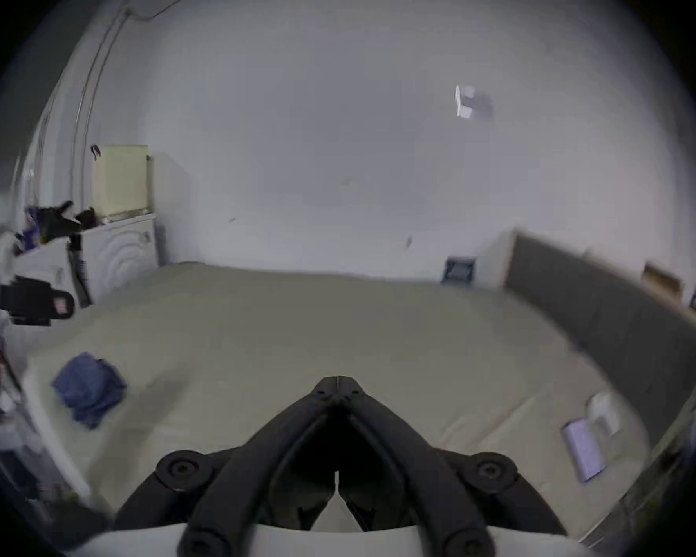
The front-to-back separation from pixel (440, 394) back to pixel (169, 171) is 59.8 cm.
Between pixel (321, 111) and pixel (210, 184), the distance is 76.9 cm.
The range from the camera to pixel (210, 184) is 109.2 cm.
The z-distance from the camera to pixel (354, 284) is 118.0 cm.
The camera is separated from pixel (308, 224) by 112.4 cm.
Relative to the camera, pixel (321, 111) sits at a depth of 95.2 cm.
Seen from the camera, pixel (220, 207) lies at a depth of 112.6 cm.
